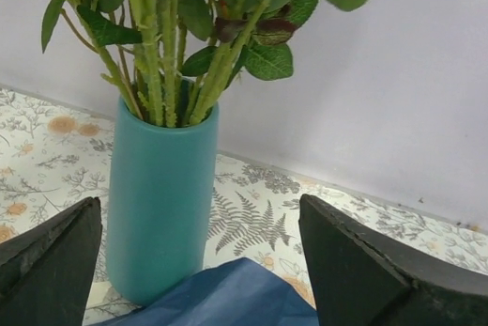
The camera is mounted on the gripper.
1. Which way is the vase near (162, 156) from the gripper, left or right?
Confirmed: left.
2. At what distance from the camera does the blue paper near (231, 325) appear in inches?
I'd estimate 11.6 in.
3. Along the viewing direction, how far away is the vase in inches?
10.8 in from the camera.
4. Align with the blue paper: left or right?
Right for the blue paper.
